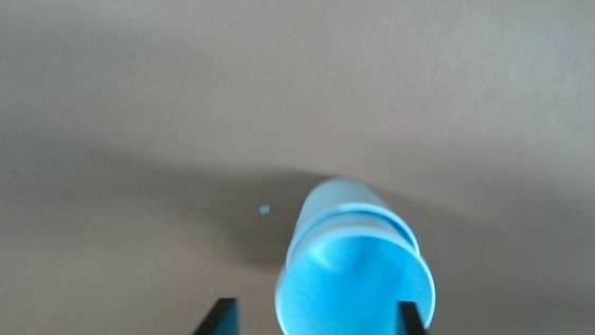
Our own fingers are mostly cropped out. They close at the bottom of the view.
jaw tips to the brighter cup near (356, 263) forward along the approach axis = 0.134 m
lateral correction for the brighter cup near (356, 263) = Right 0.020 m
